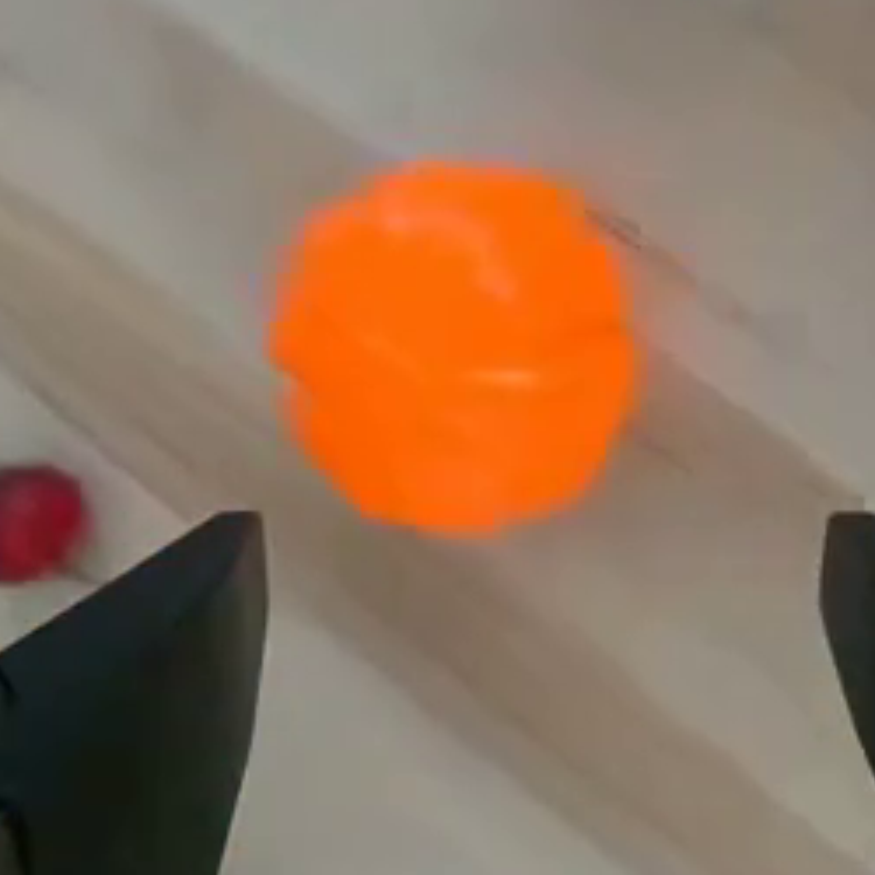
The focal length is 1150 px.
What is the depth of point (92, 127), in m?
0.208
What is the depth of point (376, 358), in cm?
14.6
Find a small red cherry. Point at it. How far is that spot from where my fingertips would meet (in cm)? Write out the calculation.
Where the fingertips would meet: pixel (578, 564), depth: about 10.9 cm
Small red cherry: pixel (19, 526), depth: about 20.3 cm
Ahead = object depth - fingertip depth = 20.3 - 10.9 = 9.4 cm
Right of the fingertips: about -9.0 cm
Down from the fingertips: about 1.0 cm
Total distance = sqrt(ahead^2 + right^2 + down^2) = sqrt(9.4^2 + (-9.0)^2 + 1.0^2) = 13.1 cm
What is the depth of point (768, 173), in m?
0.161
